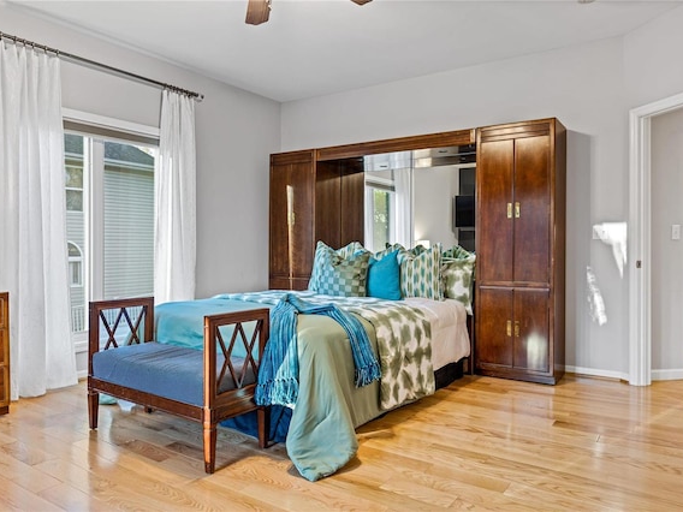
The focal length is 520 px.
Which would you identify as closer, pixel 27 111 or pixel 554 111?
pixel 27 111

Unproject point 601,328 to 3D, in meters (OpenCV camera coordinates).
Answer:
(2.11, 0.59, 4.24)

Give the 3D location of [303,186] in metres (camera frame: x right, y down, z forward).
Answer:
(-0.40, -0.73, 5.42)

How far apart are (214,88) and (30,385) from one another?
3149 millimetres

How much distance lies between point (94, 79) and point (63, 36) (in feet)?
1.18

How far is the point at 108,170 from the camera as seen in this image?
4.33 metres

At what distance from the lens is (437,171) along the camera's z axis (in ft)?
16.2

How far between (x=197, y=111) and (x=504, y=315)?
3.38 metres

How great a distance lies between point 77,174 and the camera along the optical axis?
415 cm

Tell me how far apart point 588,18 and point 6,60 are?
4120 mm

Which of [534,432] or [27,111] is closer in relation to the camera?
[534,432]

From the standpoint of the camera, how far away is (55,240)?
3720mm

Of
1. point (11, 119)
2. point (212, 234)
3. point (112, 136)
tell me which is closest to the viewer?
point (11, 119)

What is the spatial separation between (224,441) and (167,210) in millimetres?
2450

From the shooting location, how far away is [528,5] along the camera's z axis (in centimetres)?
357

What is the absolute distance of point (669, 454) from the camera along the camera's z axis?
8.66 feet

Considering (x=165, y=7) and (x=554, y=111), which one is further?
(x=554, y=111)

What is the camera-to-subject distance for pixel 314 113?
18.9 feet

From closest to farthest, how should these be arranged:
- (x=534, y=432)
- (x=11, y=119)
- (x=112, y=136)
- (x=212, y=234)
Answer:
1. (x=534, y=432)
2. (x=11, y=119)
3. (x=112, y=136)
4. (x=212, y=234)

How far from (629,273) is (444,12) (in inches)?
96.3

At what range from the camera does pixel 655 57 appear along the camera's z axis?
3.83m

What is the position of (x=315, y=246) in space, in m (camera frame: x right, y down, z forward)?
(-0.27, -0.09, 5.30)

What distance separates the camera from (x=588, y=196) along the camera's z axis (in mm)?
4294
